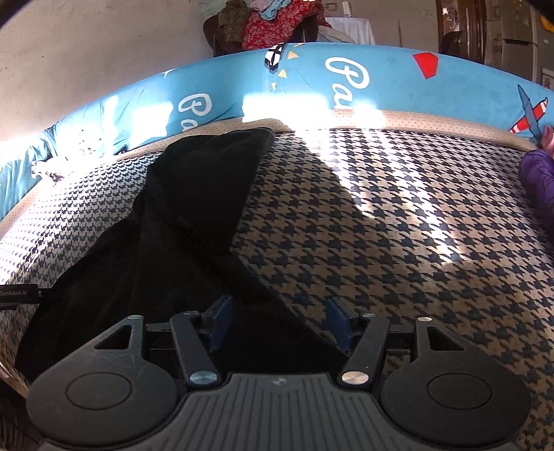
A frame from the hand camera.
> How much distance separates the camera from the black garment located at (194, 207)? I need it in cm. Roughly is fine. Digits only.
30
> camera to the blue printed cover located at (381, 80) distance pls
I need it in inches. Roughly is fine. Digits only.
15
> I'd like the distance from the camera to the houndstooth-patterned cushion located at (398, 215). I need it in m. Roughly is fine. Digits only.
0.26
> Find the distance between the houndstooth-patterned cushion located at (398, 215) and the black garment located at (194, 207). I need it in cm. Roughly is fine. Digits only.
24
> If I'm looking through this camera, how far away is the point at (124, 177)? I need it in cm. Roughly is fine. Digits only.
43
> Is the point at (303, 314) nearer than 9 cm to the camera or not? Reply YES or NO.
NO
